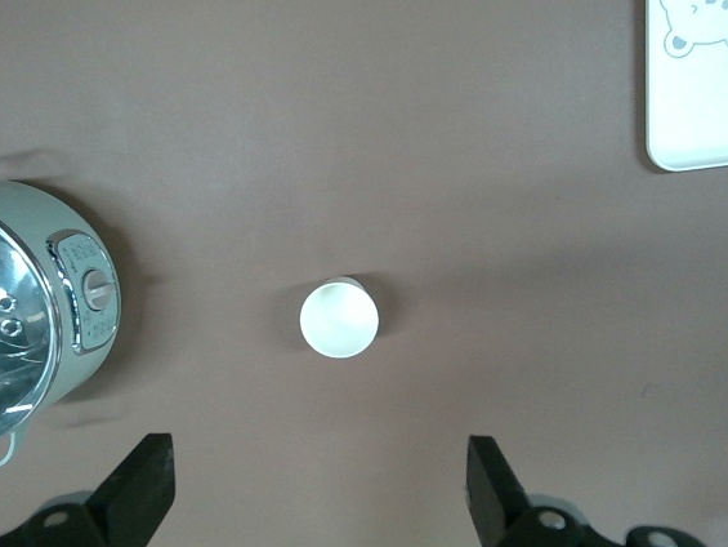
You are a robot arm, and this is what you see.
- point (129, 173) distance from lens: 543 mm
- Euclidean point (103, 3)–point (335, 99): 260 mm
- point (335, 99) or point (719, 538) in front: point (335, 99)
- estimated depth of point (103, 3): 509 mm
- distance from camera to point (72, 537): 101 mm
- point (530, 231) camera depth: 562 mm
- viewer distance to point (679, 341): 589 mm
